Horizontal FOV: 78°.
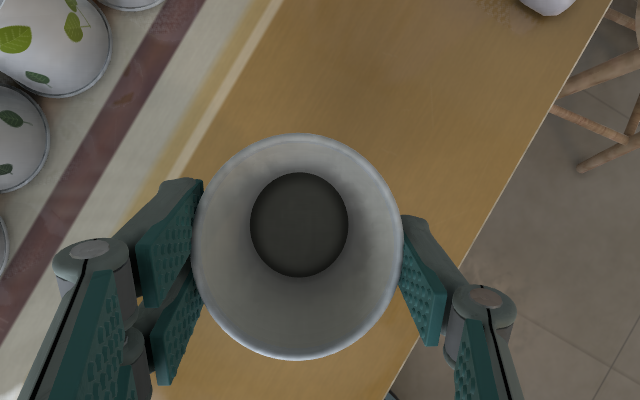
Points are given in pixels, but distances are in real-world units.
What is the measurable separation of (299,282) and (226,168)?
8.6 centimetres

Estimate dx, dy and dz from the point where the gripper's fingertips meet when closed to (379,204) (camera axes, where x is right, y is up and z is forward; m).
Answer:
(0.028, 0.018, 0.005)

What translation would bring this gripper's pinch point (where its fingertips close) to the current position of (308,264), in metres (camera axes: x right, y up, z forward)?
(0.001, -0.013, 0.066)

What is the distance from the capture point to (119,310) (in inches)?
3.36

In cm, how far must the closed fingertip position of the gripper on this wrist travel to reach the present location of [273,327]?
2.9

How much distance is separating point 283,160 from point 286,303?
0.194 ft

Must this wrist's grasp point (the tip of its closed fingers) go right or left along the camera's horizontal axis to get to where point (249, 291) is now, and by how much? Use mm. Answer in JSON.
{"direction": "left", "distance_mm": 21}

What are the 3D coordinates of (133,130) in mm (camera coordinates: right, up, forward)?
(-124, 46, 262)

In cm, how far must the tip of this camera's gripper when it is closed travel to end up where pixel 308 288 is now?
5.4

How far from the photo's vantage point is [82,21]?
23.2 centimetres

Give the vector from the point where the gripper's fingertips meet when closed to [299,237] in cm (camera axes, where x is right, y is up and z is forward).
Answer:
(-0.3, 0.1, 6.5)

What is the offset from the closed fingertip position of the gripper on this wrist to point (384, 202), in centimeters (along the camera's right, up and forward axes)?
(2.8, 1.9, -0.2)

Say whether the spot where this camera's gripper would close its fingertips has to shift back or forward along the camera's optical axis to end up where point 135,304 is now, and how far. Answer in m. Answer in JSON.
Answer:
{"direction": "back", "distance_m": 0.037}

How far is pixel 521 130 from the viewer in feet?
0.91

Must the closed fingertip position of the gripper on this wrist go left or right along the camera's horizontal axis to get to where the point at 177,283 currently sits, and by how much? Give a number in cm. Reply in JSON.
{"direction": "left", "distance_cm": 3.7}

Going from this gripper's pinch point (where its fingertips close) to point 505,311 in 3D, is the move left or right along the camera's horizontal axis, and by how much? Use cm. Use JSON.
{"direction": "right", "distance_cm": 5.1}

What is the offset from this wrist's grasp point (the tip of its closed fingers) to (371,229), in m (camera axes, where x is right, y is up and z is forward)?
(0.028, 0.008, 0.024)

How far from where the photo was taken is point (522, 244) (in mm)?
1051

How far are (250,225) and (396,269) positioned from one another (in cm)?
9.1

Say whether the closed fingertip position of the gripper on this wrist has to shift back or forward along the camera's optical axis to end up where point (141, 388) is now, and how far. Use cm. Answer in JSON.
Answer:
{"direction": "back", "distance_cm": 3.2}
